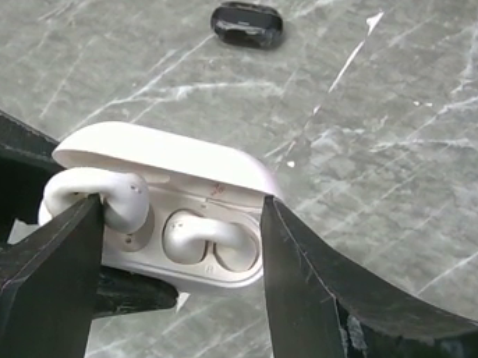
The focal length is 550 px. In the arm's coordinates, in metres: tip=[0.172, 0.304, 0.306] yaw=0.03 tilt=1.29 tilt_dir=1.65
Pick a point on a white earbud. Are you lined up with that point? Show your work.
White earbud: pixel (124, 190)
Going straight down, the gripper lands at: (181, 216)
Error right in the picture ≈ -0.013 m
Error up in the picture ≈ 0.004 m
Picture right, in the arm's axes = (cos(yaw), sin(yaw)) = (cos(0.03), sin(0.03)) = (1.000, 0.030)
Picture up, in the arm's axes = (-sin(yaw), cos(yaw)) = (-0.030, 1.000)
Move = error right * picture right + error up * picture up = -0.013 * (1.000, 0.030) + 0.004 * (-0.030, 1.000) = (-0.013, 0.004) m
Goal = tip + move = (0.172, 0.304) + (-0.013, 0.004) = (0.159, 0.308) m
Distance to move = sqrt((-0.013)^2 + 0.004^2) = 0.014 m
Lined up (within 0.02 m)? 0.014 < 0.02, so yes
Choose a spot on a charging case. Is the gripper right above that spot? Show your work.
Charging case: pixel (205, 179)
Going straight down, the gripper lands at: (181, 216)
Error right in the picture ≈ 0.008 m
Error up in the picture ≈ 0.008 m
Picture right, in the arm's axes = (cos(yaw), sin(yaw)) = (cos(0.03), sin(0.03)) = (1.000, 0.030)
Picture up, in the arm's axes = (-sin(yaw), cos(yaw)) = (-0.030, 1.000)
Move = error right * picture right + error up * picture up = 0.008 * (1.000, 0.030) + 0.008 * (-0.030, 1.000) = (0.008, 0.008) m
Goal = tip + move = (0.172, 0.304) + (0.008, 0.008) = (0.180, 0.312) m
Distance to move = sqrt(0.008^2 + 0.008^2) = 0.011 m
Lined up (within 0.02 m)? 0.011 < 0.02, so yes
